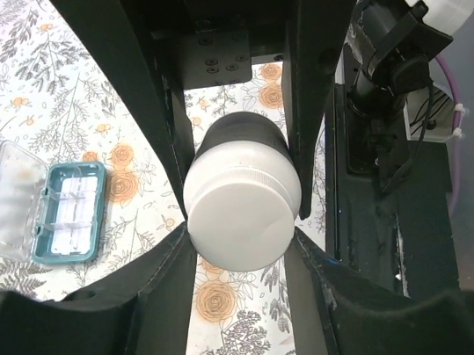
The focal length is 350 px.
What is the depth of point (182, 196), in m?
0.16
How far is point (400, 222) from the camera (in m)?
0.37
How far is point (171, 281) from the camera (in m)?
0.10
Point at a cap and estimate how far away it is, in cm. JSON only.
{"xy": [243, 209], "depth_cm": 12.2}
